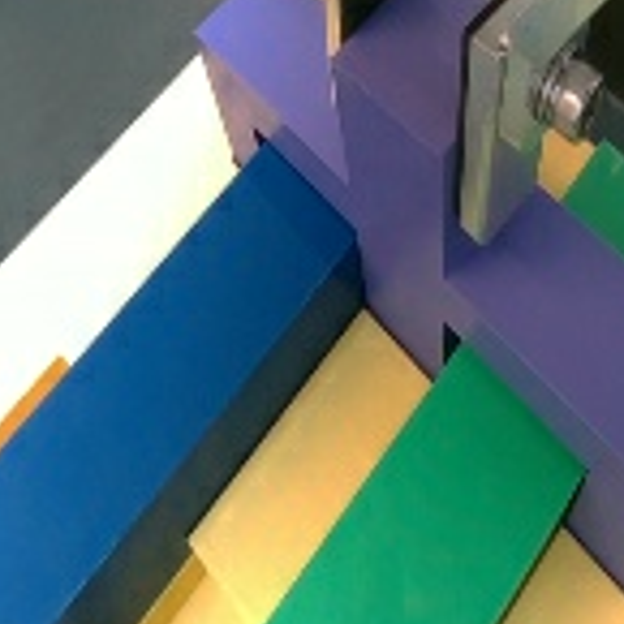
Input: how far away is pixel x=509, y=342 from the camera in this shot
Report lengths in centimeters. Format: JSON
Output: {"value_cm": 14.9}
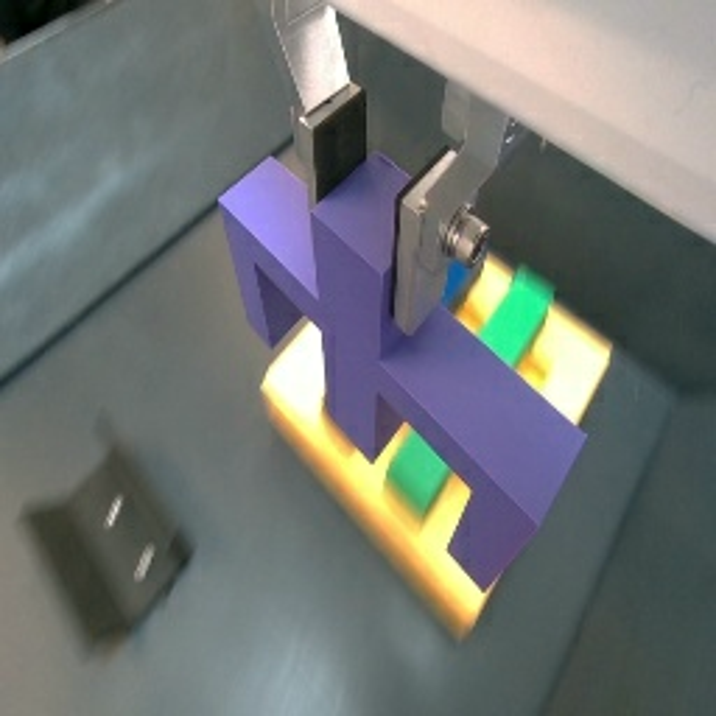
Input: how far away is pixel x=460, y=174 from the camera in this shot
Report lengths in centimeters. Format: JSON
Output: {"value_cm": 10.9}
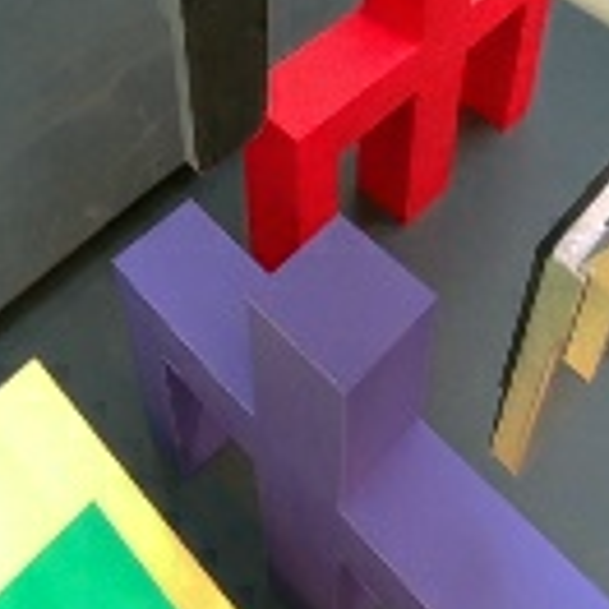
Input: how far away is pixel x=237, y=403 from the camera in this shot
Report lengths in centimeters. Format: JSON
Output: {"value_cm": 18.7}
